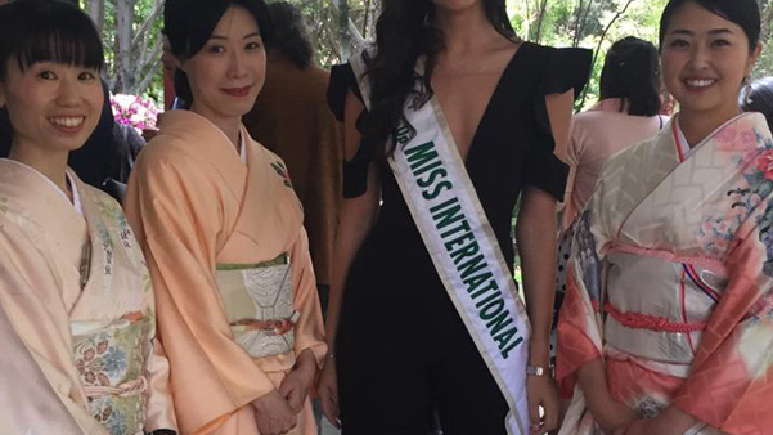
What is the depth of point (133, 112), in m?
4.03
